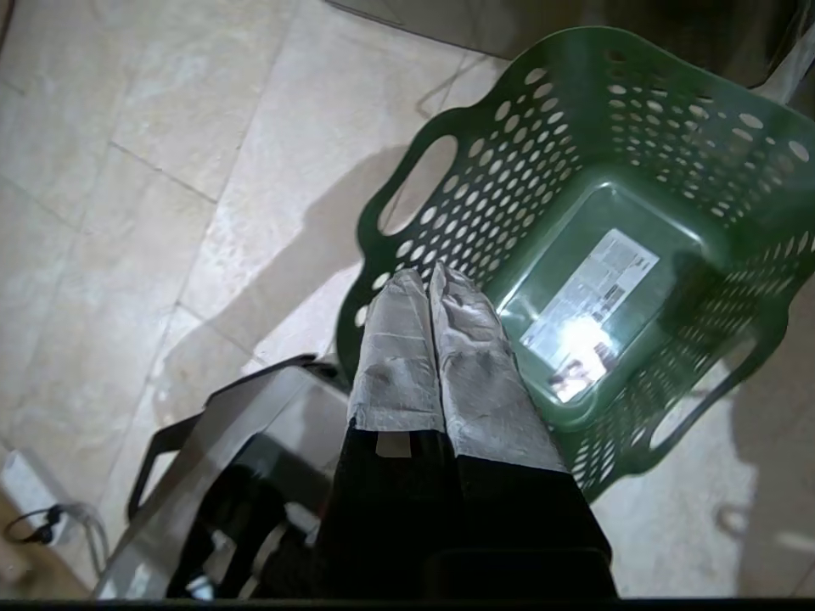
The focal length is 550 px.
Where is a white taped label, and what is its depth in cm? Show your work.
Location: (566, 338)
Edge pixels: (552, 368), (647, 250)
Size in pixels = sqrt((647 - 552)^2 + (368 - 250)^2) = 151 px
Actual size ≈ 19.7 cm
Distance from the camera = focal length * actual size / size in pixels = 550 * 19.7 / 151 = 71.8 cm
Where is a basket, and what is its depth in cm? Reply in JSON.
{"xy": [634, 209], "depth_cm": 71.7}
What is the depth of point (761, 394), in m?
0.653
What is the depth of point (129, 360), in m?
1.138
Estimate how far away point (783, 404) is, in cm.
64.4
